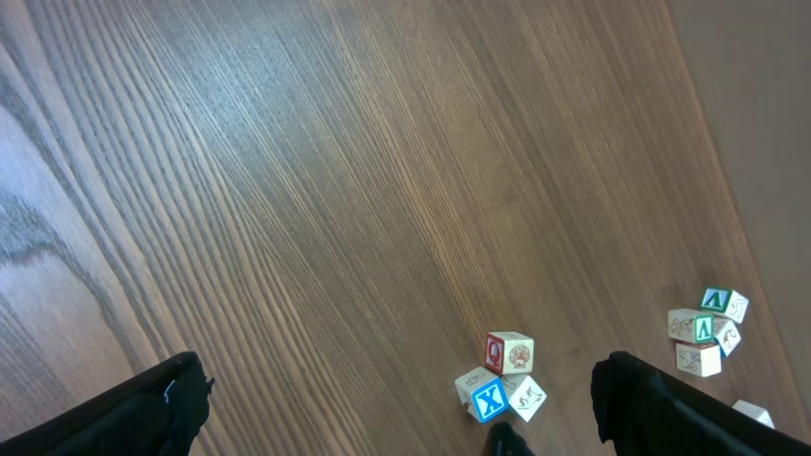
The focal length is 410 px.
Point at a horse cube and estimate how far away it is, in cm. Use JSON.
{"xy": [511, 347], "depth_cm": 35.0}
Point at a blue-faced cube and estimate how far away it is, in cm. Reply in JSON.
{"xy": [479, 388], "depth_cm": 34.0}
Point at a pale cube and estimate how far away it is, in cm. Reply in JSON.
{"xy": [697, 356], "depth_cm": 43.9}
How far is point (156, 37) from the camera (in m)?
0.287
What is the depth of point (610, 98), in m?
0.432
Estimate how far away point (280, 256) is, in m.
0.315
